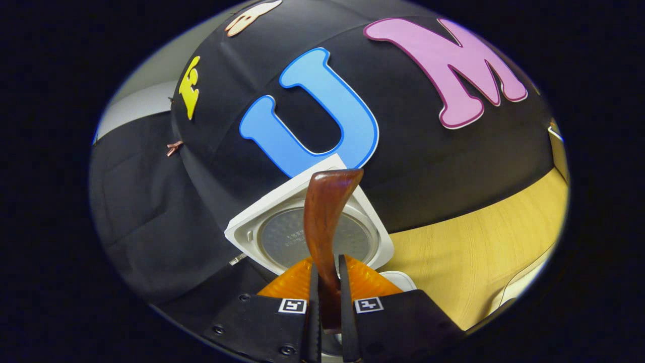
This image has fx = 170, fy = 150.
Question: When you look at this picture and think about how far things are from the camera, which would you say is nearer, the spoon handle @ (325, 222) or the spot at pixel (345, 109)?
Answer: The spoon handle @ (325, 222).

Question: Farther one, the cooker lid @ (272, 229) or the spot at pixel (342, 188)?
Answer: It would be the cooker lid @ (272, 229).

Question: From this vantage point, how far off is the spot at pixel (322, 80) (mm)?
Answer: 252 mm.

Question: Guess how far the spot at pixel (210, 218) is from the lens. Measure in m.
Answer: Somewhere near 0.579 m.

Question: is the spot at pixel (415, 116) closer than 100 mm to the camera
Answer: no

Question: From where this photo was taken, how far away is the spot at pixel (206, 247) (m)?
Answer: It's roughly 0.483 m from the lens.

